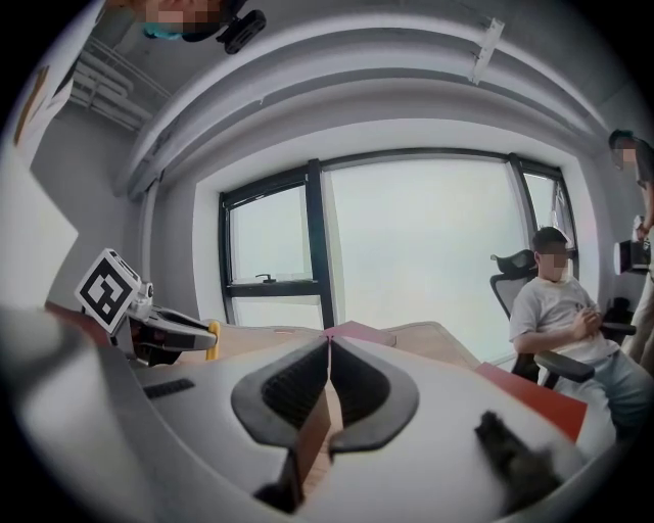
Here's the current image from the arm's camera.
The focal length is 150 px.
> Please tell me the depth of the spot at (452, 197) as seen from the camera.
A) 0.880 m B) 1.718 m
A) 0.880 m
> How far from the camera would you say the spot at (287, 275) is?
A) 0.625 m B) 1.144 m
B) 1.144 m
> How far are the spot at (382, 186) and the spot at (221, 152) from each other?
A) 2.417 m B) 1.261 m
B) 1.261 m
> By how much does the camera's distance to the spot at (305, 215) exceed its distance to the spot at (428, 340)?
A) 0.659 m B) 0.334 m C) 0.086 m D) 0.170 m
A) 0.659 m
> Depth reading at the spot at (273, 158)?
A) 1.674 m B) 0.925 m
B) 0.925 m
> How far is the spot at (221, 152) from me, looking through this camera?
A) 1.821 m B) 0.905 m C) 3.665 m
B) 0.905 m
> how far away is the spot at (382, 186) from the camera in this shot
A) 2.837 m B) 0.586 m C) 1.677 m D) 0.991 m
D) 0.991 m
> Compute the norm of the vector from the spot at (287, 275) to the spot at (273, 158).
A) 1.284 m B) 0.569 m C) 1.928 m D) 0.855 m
D) 0.855 m
